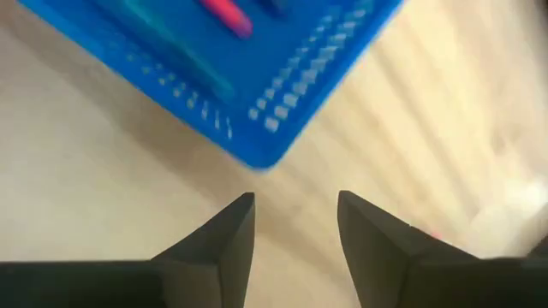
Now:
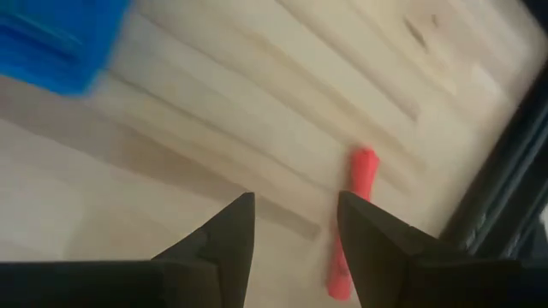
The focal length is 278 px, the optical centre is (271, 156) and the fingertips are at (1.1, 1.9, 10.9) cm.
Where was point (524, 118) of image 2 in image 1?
out of view
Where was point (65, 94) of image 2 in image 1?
[256, 167]
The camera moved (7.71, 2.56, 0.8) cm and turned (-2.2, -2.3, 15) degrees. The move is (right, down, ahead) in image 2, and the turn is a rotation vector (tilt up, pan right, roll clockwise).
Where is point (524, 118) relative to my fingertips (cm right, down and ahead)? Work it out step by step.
In image 1: out of view, so can't triangulate
Depth ≈ 25.1 cm
Right of the camera ≈ 23.2 cm
Down from the camera ≈ -3.4 cm
From the fingertips = (right, down, depth) - fingertips = (23.2, -3.4, 25.1) - (1.1, 1.9, 10.9) = (22.1, -5.3, 14.2) cm
Is that point where the fingertips would close? no
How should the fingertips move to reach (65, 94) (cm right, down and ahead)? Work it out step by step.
In image 1: (256, 167)
Lens distortion: small
With the camera's turn undone = (256, 167) rotated by (2.2, 2.3, -15) degrees = (269, 158)
Shift in x = 269 - 65 = 204 px
Pixels from centre = 269 - 271 = -2 px
Depth = (focal length * move right - pixels from centre * move ahead) / shift = (278 * 7.71 - (-2) * 0.8) / 204 = (2143.38 - (-1.6)) / 204 = 2144.98 / 204 = 10.5 cm
Right of the camera = (x - centre x) * depth / focal length = (65 - 271) * 10.5 / 278 = -7.8 cm
Down from the camera = (y - centre y) * depth / focal length = (94 - 156) * 10.5 / 278 = -2.3 cm
From the fingertips = (right, down, depth) - fingertips = (-7.8, -2.3, 10.5) - (1.1, 1.9, 10.9) = (-8.9, -4.2, -0.4) cm
Is that point where the fingertips would close? no
